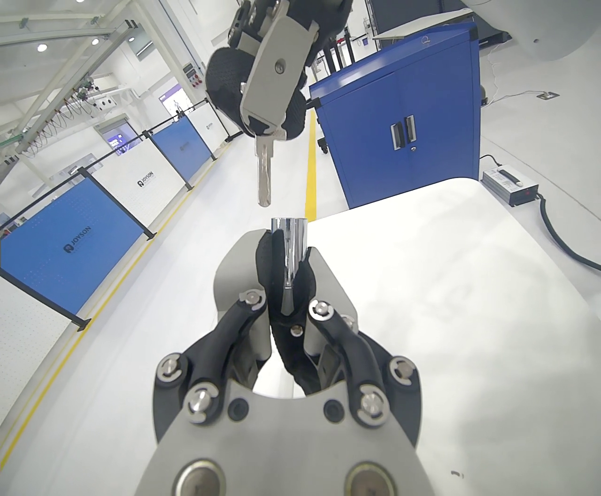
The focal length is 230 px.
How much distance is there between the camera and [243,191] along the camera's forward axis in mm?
2887

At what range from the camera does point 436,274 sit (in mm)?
372

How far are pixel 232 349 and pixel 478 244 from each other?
46.2cm

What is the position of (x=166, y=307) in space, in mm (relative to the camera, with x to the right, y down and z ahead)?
(-1004, 462, 1843)

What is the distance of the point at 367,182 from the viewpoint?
111.2cm

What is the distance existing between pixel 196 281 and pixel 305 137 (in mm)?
2622

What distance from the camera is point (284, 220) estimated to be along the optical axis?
0.373 ft

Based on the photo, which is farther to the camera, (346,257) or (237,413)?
(346,257)

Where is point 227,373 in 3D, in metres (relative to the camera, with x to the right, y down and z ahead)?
(-0.019, 0.038, 0.069)

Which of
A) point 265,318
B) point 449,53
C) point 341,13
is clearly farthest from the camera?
point 449,53

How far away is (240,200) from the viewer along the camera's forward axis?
2742 millimetres

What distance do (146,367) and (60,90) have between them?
6.365m

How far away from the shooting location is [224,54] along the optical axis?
11.5cm

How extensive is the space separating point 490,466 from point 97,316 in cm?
314.7

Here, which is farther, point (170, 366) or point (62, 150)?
point (62, 150)

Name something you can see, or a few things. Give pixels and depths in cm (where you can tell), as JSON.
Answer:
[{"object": "blue cabinet", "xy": [399, 123], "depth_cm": 92.0}, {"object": "silver key", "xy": [263, 176]}, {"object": "shiny chrome lock cylinder", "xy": [290, 239], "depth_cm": 11.3}]

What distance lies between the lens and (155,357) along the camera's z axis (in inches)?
57.92

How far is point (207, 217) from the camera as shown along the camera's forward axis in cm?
284.4
